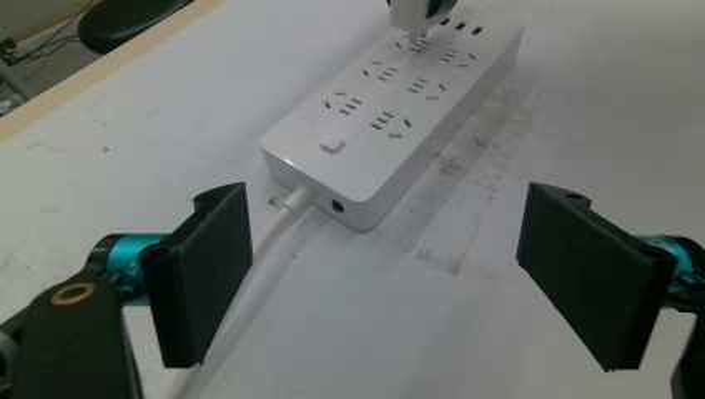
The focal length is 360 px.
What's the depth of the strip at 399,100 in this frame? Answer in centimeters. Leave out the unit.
23.7
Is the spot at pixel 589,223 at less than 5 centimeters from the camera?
nope
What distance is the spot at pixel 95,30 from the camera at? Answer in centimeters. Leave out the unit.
92.9
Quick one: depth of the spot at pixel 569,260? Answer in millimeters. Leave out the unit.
86
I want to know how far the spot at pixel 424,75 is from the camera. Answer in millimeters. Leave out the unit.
251
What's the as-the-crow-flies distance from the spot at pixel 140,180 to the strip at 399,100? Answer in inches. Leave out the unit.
7.5
